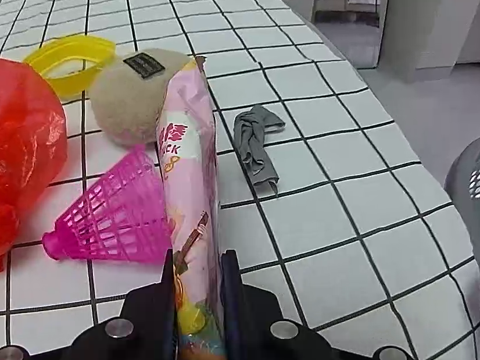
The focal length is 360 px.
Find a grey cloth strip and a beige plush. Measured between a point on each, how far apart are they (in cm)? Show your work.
Grey cloth strip: at (255, 142), depth: about 21.4 cm
Beige plush: at (130, 100), depth: about 19.6 cm
Gap across the image: about 7.6 cm
Depth gap = 21.4 - 19.6 = 1.8 cm
Distance = sqrt(gap across the image^2 + depth gap^2) = sqrt(7.6^2 + 1.8^2) = 7.8 cm
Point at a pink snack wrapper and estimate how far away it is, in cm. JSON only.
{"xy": [191, 188], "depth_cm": 11.4}
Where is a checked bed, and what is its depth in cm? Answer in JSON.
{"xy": [316, 107], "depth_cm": 24.6}
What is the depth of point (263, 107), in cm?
24.5
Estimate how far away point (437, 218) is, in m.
0.181
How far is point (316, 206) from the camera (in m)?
0.191
